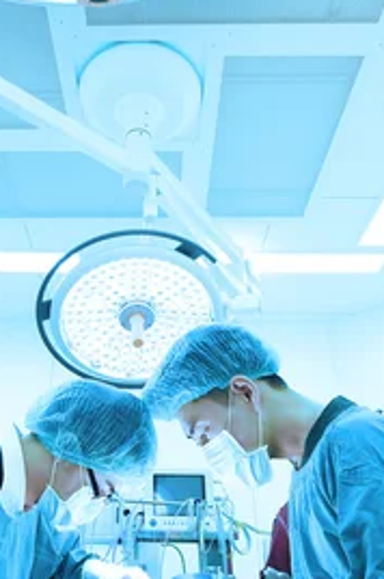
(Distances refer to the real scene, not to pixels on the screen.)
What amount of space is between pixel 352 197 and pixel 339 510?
4.66ft

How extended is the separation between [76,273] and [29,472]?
67 cm

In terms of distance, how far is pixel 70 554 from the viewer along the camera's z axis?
182cm

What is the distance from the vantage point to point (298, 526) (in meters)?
1.23

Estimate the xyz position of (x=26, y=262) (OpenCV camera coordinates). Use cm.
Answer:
(-76, -13, 257)

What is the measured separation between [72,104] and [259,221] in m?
0.95

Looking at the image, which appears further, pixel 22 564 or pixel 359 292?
pixel 359 292

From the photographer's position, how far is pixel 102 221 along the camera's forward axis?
7.43 ft

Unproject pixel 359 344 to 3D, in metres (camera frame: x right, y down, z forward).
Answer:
(0.83, 0.26, 3.07)

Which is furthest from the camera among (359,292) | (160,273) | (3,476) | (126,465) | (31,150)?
(359,292)

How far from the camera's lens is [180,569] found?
2.47 metres

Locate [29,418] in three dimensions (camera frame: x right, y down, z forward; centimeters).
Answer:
(-41, 31, 145)

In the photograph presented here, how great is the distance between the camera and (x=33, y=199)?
212cm

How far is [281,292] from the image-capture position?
2.87 meters

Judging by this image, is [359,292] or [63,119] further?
[359,292]

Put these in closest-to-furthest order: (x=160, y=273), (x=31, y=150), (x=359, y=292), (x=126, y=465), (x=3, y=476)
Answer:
(x=160, y=273), (x=3, y=476), (x=126, y=465), (x=31, y=150), (x=359, y=292)

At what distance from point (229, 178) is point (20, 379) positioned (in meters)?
1.60

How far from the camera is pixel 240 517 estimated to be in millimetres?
2713

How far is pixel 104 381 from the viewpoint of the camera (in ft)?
3.66

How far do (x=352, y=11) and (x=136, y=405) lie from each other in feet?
3.76

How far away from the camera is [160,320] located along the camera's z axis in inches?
42.9

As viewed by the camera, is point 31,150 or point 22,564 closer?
point 22,564

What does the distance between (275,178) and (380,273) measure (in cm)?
95
